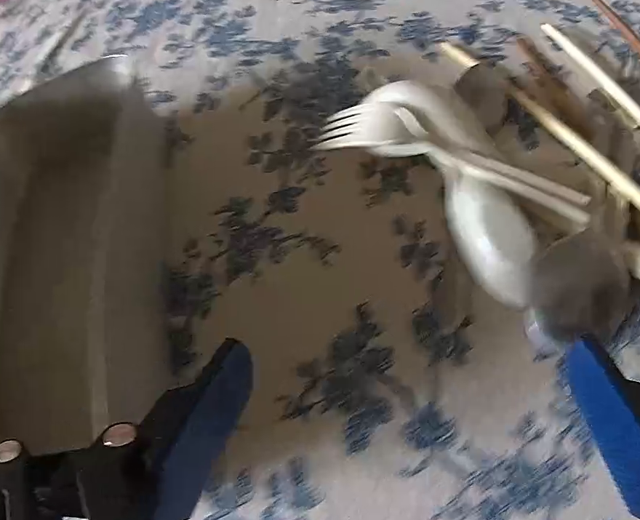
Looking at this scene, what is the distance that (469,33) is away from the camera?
253mm

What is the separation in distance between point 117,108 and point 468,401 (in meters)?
0.231

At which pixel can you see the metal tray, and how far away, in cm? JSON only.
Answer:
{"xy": [41, 236], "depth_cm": 22.3}

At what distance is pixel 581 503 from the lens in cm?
12.3

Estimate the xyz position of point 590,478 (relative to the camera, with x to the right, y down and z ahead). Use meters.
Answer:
(0.093, 0.083, 0.126)

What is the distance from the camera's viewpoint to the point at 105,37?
0.327 m

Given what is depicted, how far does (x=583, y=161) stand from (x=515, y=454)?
0.147 m

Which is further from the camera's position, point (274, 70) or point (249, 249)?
point (274, 70)

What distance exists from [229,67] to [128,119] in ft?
0.359

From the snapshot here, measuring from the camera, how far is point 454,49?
24.2 centimetres

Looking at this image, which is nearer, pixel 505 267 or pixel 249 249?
pixel 505 267

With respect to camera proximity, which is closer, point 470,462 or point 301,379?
point 470,462

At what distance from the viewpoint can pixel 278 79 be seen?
253mm

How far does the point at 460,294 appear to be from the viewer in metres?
0.172

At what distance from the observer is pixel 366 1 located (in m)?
0.287

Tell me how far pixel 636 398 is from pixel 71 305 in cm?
22.6

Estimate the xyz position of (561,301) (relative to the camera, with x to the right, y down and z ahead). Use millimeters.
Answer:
(91, 17, 153)

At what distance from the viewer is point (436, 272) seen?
0.584ft
